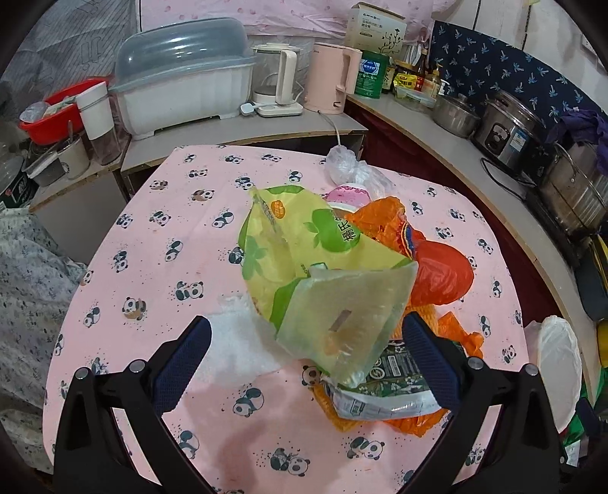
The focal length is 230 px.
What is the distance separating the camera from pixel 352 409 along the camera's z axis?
5.37 inches

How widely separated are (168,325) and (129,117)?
546mm

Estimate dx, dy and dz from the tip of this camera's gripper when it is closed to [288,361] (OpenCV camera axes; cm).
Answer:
(-1.5, 7.5, 7.3)

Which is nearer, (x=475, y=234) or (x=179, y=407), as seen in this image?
(x=179, y=407)

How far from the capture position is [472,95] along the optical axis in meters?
0.719

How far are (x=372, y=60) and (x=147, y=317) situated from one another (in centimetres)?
90.9

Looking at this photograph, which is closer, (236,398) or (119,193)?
(236,398)

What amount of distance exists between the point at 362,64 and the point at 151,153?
72.0cm

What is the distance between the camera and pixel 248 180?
368 mm

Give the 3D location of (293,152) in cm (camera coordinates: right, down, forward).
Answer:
(-2.1, -18.6, 43.7)

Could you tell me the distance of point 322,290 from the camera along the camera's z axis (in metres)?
0.114

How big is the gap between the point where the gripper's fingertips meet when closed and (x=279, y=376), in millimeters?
110

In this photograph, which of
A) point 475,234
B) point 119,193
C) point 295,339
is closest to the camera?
point 295,339

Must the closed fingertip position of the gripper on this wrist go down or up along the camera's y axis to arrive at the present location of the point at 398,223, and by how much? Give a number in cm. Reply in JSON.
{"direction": "up", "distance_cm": 5.6}

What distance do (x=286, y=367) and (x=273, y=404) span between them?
0.131ft

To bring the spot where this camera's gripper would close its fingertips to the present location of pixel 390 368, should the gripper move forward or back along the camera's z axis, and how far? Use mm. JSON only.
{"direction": "forward", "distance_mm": 23}

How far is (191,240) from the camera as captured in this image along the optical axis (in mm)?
280

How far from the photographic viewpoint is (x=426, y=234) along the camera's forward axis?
1.102ft

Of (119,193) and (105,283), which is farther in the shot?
(119,193)

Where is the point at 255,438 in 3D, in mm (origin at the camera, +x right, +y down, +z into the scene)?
(-44, 172, 153)

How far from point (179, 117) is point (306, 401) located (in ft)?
2.195

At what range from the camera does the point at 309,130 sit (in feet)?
1.879

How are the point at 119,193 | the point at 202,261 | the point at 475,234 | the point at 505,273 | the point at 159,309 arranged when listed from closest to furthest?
the point at 159,309 < the point at 202,261 < the point at 505,273 < the point at 475,234 < the point at 119,193

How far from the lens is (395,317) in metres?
0.129

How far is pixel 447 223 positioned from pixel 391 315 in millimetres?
316

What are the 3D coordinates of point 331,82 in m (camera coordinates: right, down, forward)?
(0.083, -0.506, 0.590)

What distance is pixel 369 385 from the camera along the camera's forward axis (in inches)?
5.52
